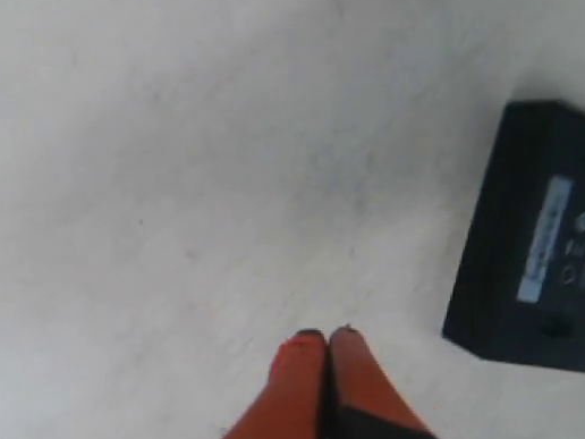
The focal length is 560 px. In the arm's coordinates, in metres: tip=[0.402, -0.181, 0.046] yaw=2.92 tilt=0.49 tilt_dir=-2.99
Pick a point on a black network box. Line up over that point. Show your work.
Black network box: pixel (506, 269)
Spot straight below the gripper: (247, 296)
Offset right in the image ≈ 0.080 m
Offset up in the image ≈ 0.006 m
Image right, in the arm's axes = (cos(yaw), sin(yaw)) = (cos(2.92), sin(2.92)) = (-0.976, 0.220)
Image up, in the arm's axes = (-sin(yaw), cos(yaw)) = (-0.220, -0.976)
Move = offset right × image right + offset up × image up = 0.080 × (-0.976, 0.220) + 0.006 × (-0.220, -0.976) = (-0.079, 0.012) m
New position = tip + move = (0.402, -0.181) + (-0.079, 0.012) = (0.323, -0.169) m
Length of the move = √((-0.079)² + 0.012²) = 0.080 m
Lined up to begin with (within 0.02 m)? 0.080 ≥ 0.02, so no
